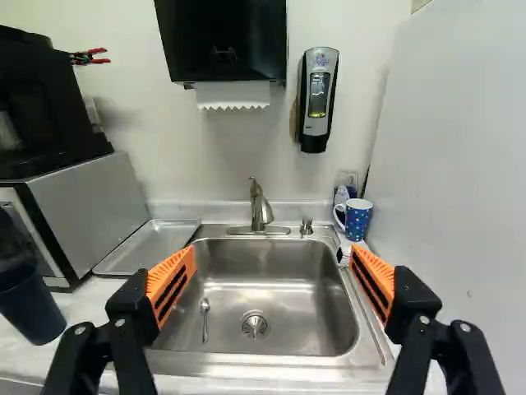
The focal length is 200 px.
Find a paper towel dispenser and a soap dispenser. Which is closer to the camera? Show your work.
Paper towel dispenser: pixel (223, 42), depth: about 40.2 cm
Soap dispenser: pixel (318, 99), depth: about 54.9 cm
Comparison: 40.2 < 54.9
Closer: paper towel dispenser
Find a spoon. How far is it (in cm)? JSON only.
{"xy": [204, 319], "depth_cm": 65.0}
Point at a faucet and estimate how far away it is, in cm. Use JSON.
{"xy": [259, 206], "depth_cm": 55.0}
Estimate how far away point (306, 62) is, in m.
0.513
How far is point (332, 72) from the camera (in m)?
0.521
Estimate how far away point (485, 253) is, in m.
0.278
